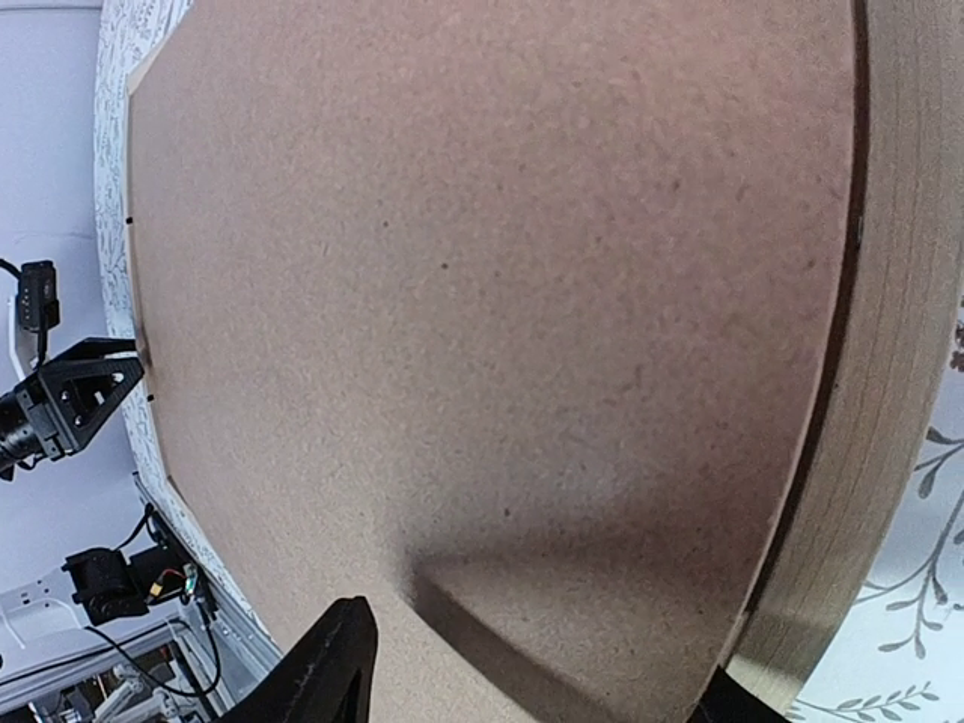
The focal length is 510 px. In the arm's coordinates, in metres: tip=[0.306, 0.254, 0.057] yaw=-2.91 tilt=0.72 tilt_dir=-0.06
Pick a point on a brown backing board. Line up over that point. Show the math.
Brown backing board: pixel (487, 270)
Spot straight below the gripper: (497, 617)
Offset right in the image: about -0.004 m
Offset up in the image: about 0.068 m
Image right, in the arm's axes = (cos(yaw), sin(yaw)) = (cos(-2.91), sin(-2.91)) = (-0.973, -0.230)
Image up, in the arm's axes = (-sin(yaw), cos(yaw)) = (0.230, -0.973)
Move = offset right * image right + offset up * image up = -0.004 * (-0.973, -0.230) + 0.068 * (0.230, -0.973) = (0.020, -0.065) m
New position = tip + move = (0.306, 0.254) + (0.020, -0.065) = (0.326, 0.189) m
Distance to move = sqrt(0.020^2 + (-0.065)^2) = 0.068 m
Lined up before the move (within 0.02 m)? 0.068 >= 0.02, so no
